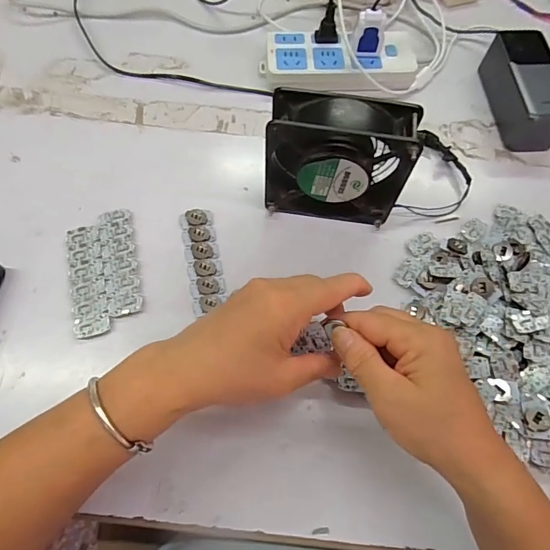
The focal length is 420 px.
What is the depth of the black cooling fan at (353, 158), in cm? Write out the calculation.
Opposite edges: (265, 149), (423, 149)
Actual size: about 14.0 cm
Size in pixels = 423 - 265 = 158 px
Depth = focal length * actual size / size in pixels = 420 * 14.0 / 158 = 37.2 cm
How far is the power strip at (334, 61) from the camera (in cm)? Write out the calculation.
Opposite edges: (258, 65), (417, 64)
Actual size: about 18.4 cm
Size in pixels = sqrt((417 - 258)^2 + (65 - 64)^2) = 159 px
Depth = focal length * actual size / size in pixels = 420 * 18.4 / 159 = 48.6 cm
